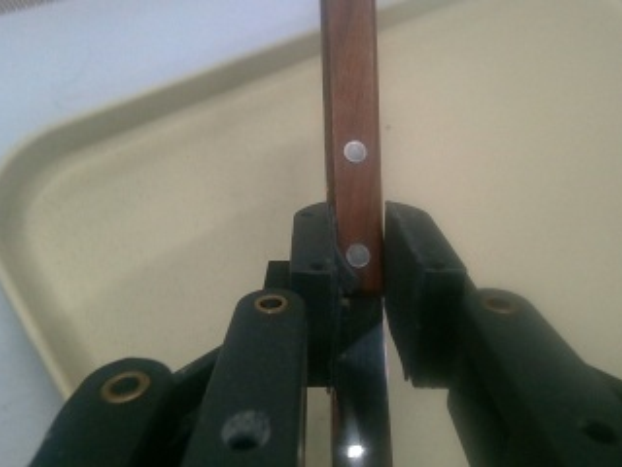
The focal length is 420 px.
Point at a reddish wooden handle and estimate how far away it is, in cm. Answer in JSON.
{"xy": [345, 181], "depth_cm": 9.8}
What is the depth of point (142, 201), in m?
0.14
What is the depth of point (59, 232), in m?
0.13
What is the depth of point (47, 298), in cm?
12.2
